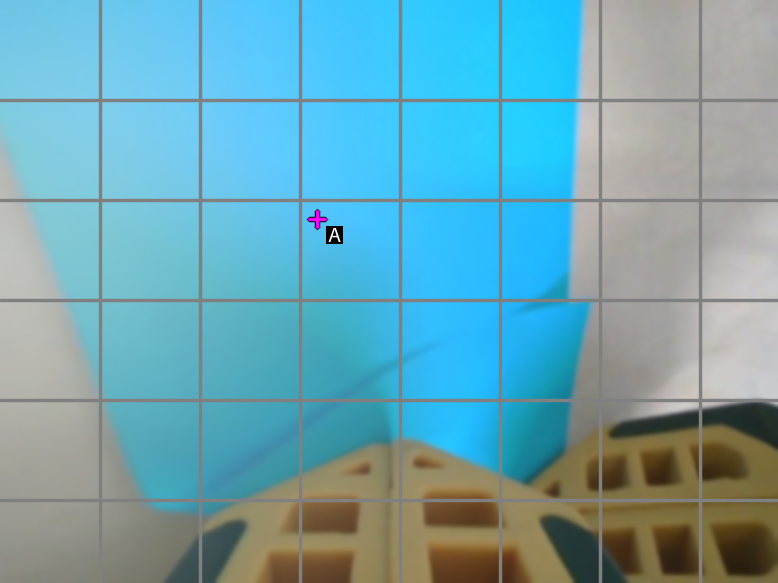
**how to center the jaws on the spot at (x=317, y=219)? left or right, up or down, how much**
left by 0.011 meters and up by 0.050 meters

